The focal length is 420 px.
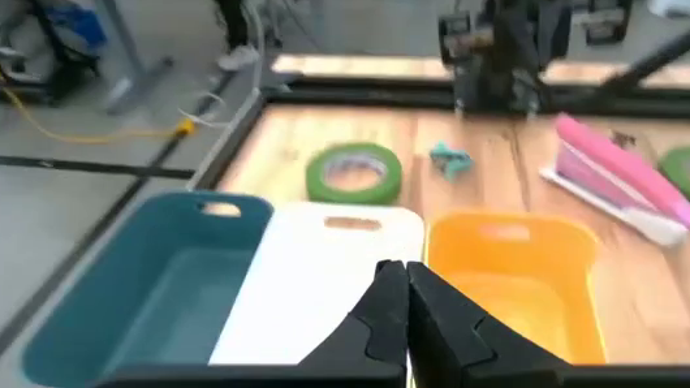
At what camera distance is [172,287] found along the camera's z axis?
44.0 cm

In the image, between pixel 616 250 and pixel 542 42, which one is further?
pixel 616 250

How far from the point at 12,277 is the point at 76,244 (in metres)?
0.227

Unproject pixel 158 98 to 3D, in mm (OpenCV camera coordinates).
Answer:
(-1120, -574, 2621)

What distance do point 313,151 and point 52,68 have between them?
281.3 cm

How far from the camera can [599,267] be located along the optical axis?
0.416 metres

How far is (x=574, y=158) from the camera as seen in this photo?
0.476 metres

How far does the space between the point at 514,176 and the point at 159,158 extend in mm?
2008

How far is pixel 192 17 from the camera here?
140.55 inches

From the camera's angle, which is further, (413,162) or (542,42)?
(413,162)

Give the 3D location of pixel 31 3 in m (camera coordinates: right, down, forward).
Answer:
(-1.795, -1.094, 2.558)

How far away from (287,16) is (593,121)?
2.990m

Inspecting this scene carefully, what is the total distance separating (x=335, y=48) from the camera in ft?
9.224

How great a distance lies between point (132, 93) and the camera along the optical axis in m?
2.660

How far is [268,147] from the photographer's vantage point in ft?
2.050

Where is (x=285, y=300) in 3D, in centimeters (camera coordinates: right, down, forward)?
(-4.9, 8.8, 35.0)

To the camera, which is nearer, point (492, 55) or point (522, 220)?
point (522, 220)

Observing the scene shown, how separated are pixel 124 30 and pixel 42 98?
2.104 ft

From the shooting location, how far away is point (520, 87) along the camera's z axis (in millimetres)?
616

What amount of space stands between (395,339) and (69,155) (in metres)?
2.621

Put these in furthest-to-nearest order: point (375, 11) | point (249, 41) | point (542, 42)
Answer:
point (375, 11)
point (249, 41)
point (542, 42)

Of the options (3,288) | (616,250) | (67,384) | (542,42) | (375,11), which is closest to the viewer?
(67,384)

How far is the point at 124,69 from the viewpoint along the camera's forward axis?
2780 millimetres
